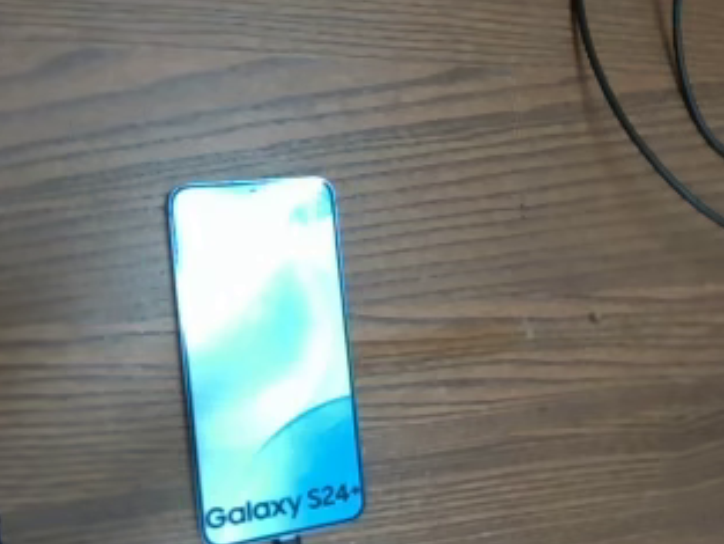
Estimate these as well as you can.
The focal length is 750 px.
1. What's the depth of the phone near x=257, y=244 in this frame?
13.3 inches or so.
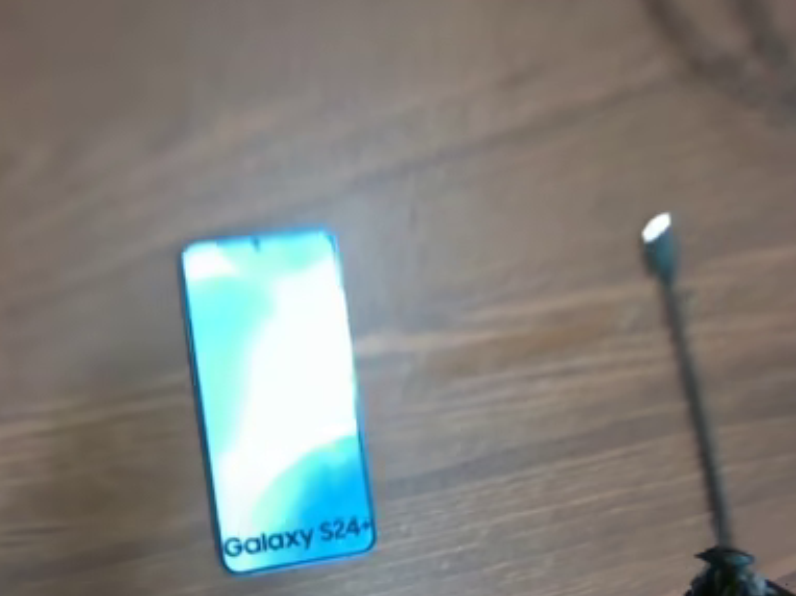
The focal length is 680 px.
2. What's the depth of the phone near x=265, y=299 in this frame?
12.9 inches or so.
